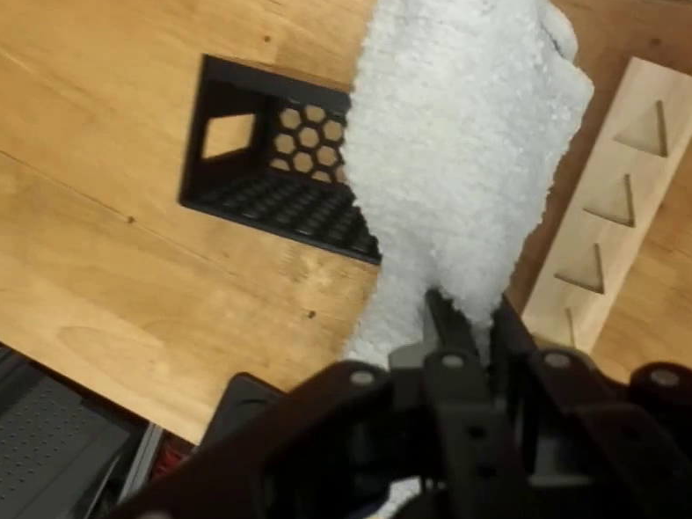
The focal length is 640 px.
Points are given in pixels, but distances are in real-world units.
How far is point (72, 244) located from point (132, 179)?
0.244ft

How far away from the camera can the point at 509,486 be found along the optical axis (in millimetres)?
87

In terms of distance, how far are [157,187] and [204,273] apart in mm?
72

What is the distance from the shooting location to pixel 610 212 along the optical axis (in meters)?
0.424

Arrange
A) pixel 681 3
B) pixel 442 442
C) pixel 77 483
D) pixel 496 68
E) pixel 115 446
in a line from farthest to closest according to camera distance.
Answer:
pixel 115 446
pixel 77 483
pixel 681 3
pixel 496 68
pixel 442 442

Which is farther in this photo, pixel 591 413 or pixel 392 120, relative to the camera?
pixel 392 120

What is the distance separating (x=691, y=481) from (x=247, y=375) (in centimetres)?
43.7

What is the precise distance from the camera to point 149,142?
1.533ft

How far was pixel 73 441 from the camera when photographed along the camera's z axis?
126.6 cm

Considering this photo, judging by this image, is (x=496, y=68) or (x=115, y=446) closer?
(x=496, y=68)

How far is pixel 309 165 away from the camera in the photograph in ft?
1.453

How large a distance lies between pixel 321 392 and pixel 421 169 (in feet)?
0.236

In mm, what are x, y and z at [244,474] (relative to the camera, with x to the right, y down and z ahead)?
(-15, 31, 95)

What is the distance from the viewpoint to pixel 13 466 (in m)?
1.139

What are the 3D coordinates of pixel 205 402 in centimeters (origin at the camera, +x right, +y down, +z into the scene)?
(-11.2, 11.3, 51.6)

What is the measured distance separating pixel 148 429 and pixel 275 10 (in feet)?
3.844

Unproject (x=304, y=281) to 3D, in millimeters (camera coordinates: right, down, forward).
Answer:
(-31, 16, 478)

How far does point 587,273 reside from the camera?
43.7cm

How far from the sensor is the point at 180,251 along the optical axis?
0.486 m

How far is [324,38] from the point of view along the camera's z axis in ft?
1.410

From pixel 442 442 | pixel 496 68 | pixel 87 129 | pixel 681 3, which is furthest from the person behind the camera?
pixel 87 129

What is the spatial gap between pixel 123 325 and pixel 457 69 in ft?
1.364

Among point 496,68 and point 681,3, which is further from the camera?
point 681,3
